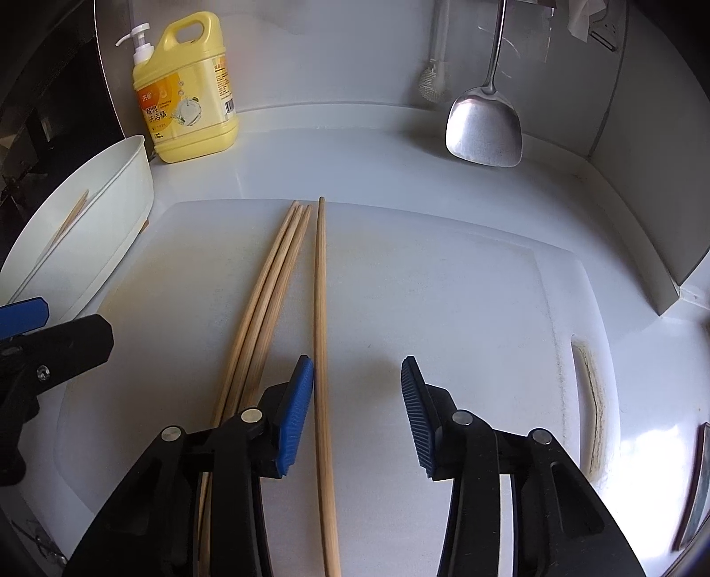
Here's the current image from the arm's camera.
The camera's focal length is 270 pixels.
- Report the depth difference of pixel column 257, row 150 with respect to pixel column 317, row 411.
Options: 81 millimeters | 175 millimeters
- 175 millimeters
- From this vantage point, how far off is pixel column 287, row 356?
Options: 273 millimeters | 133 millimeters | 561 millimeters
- 133 millimeters
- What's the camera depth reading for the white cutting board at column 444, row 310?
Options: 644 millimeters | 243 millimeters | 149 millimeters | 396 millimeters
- 149 millimeters
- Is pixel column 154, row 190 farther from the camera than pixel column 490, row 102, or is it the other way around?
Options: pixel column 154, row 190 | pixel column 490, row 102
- pixel column 154, row 190
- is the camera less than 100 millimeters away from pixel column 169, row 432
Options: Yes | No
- Yes
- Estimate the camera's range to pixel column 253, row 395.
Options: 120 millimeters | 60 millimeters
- 120 millimeters
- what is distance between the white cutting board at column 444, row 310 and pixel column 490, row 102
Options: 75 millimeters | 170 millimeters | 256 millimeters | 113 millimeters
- 256 millimeters
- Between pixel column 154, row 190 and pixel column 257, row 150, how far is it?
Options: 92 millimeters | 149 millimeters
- 149 millimeters
